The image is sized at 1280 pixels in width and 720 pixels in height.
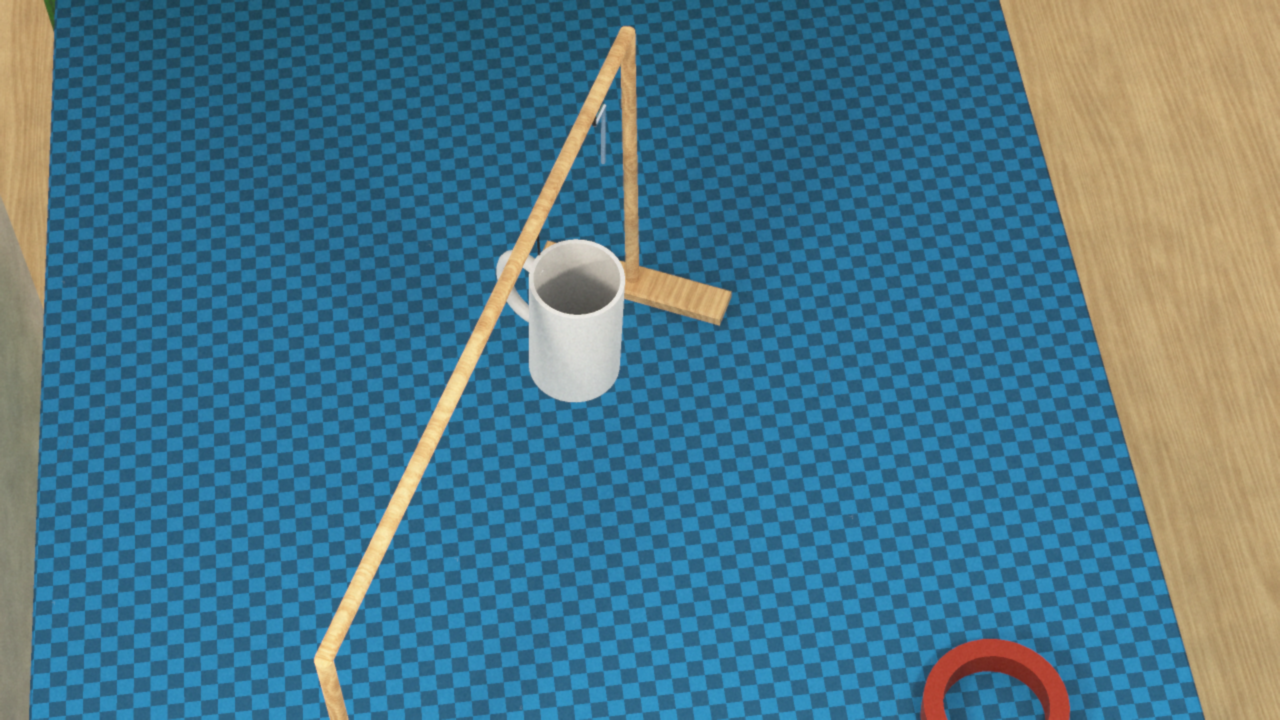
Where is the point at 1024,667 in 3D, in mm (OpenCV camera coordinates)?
(277, 222, 1657)

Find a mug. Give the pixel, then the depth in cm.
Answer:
[567, 340], 156.5 cm

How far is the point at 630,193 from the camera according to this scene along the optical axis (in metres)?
1.775

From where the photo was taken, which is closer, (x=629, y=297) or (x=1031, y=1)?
(x=629, y=297)

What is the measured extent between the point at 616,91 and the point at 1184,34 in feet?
4.048

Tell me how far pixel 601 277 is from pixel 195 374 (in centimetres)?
41.1

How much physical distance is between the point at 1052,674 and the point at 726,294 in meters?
0.417

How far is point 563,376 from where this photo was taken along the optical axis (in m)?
1.604

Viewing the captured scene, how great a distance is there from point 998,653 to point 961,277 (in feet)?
1.177

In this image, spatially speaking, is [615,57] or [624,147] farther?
[624,147]

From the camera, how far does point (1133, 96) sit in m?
2.923

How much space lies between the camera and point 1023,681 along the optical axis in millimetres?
1672

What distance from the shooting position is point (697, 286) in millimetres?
1867

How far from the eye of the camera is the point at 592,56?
2028 mm

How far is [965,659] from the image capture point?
165.8cm

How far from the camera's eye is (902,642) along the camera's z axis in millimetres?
1694

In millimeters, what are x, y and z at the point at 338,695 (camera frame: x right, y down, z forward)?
(-181, 202, 1382)

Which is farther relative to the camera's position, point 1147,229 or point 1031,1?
point 1031,1
